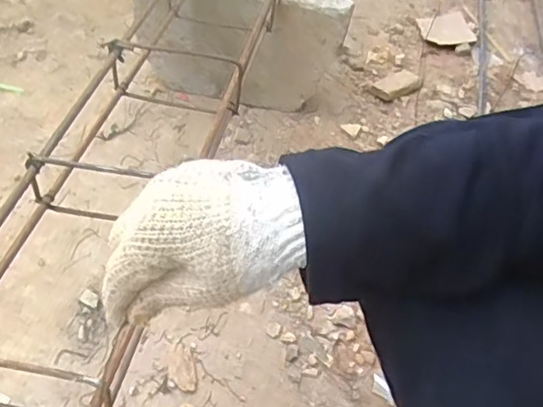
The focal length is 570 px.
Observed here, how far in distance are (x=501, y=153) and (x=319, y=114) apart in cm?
67.0

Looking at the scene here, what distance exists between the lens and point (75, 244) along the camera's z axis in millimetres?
755

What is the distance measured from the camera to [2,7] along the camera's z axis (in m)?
1.181

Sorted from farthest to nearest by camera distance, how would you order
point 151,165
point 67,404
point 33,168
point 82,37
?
point 82,37, point 151,165, point 67,404, point 33,168

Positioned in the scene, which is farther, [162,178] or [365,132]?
[365,132]

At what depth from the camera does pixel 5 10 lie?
3.842 ft

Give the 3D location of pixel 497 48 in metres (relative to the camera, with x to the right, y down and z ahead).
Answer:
(0.429, -0.295, 1.089)

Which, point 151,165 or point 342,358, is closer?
point 342,358

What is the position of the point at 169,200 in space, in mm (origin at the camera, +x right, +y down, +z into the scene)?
(-52, -2, 291)

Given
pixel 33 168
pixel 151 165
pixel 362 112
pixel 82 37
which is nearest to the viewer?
pixel 33 168

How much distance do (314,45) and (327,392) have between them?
497 millimetres

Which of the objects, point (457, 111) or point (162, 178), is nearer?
point (162, 178)

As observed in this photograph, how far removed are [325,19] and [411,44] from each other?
0.352m

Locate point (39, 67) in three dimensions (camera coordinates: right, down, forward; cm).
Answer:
(-42.4, -24.8, 102.4)

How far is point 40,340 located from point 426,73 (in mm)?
780

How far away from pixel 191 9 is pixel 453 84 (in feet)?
1.590

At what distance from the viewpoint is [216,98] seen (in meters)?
0.974

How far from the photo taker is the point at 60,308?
683mm

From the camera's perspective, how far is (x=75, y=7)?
3.817 ft

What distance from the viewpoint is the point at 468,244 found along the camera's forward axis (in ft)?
0.976

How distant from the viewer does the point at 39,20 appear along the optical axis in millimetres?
1140

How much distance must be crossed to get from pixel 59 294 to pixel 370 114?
1.868 feet

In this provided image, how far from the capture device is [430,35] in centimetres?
111.0
